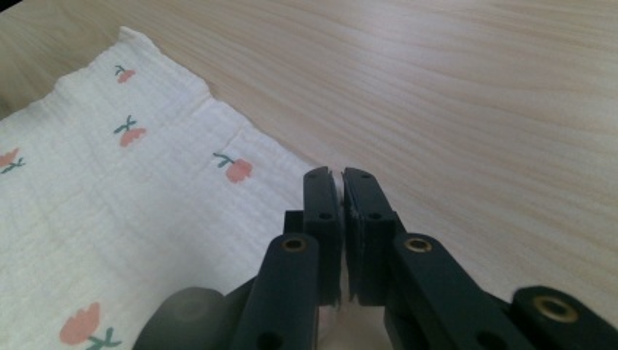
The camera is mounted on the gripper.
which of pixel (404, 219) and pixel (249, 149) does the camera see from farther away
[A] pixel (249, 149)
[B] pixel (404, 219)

[A] pixel (249, 149)

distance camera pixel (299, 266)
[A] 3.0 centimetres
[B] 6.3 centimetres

[B] 6.3 centimetres

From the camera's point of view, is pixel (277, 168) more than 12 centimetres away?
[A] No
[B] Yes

[B] Yes

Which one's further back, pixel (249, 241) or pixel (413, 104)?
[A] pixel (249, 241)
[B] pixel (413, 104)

[B] pixel (413, 104)

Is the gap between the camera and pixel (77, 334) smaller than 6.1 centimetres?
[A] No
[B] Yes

[A] No

